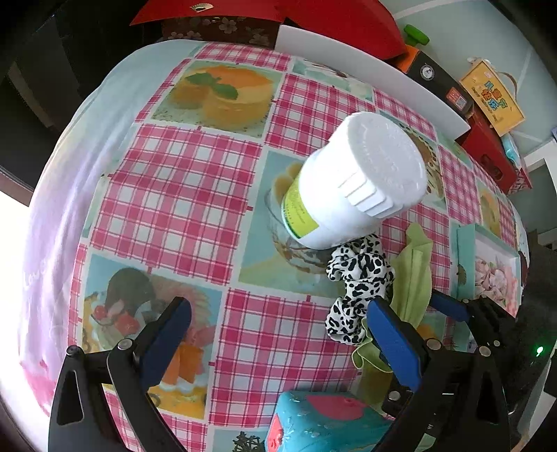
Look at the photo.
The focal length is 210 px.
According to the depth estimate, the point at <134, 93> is one hundred fifty-eight millimetres from the camera.
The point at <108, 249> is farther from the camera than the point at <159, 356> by fifty-seven millimetres.
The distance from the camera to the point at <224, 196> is one hundred sixty-one millimetres.
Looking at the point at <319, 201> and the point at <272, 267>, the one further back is the point at <272, 267>.
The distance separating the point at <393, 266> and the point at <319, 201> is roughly one hundred twenty-two millimetres.
